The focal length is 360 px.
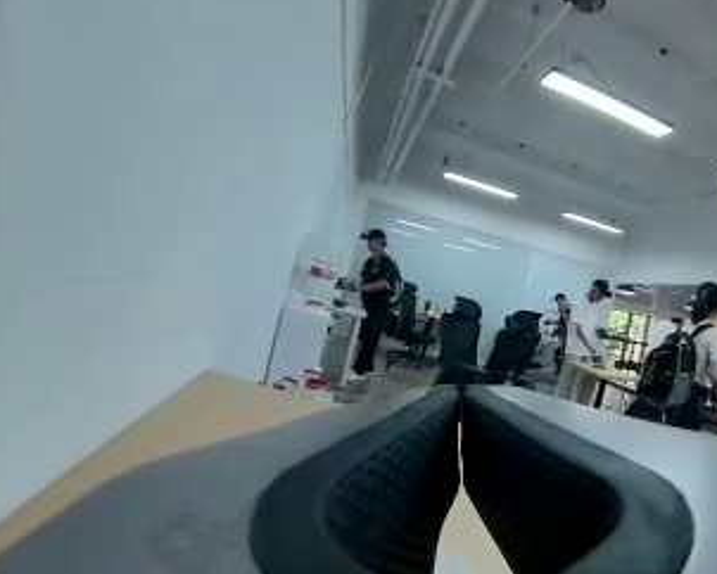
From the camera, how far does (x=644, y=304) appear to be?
411.6 cm

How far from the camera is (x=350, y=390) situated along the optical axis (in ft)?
10.800

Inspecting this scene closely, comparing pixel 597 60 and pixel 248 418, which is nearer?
pixel 248 418

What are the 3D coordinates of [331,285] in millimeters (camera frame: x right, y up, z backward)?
(-166, 5, -2227)

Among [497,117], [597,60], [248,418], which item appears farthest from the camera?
[497,117]

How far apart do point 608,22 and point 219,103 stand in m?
2.933

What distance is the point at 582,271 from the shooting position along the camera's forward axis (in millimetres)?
4529

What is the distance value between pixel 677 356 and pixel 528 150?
388.7 cm

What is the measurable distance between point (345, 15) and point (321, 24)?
25.7 centimetres

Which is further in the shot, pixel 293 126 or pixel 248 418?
pixel 293 126

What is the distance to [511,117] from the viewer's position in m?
3.756

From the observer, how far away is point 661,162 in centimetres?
331.0

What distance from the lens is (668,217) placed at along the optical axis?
4022 mm

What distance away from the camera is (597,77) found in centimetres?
247.1

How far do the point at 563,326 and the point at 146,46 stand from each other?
394.5 cm

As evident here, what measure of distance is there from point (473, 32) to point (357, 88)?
1439 mm

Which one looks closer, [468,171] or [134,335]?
[134,335]

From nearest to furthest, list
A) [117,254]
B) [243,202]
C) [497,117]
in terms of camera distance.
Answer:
[117,254] < [243,202] < [497,117]

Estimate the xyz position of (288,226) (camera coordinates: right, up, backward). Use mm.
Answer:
(-333, 276, -1698)

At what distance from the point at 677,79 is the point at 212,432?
3.895m

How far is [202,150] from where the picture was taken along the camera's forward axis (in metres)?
0.671

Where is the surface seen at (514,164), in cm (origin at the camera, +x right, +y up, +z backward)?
(210.4, 165.7, -439.1)

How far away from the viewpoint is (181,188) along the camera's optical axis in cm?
64.5
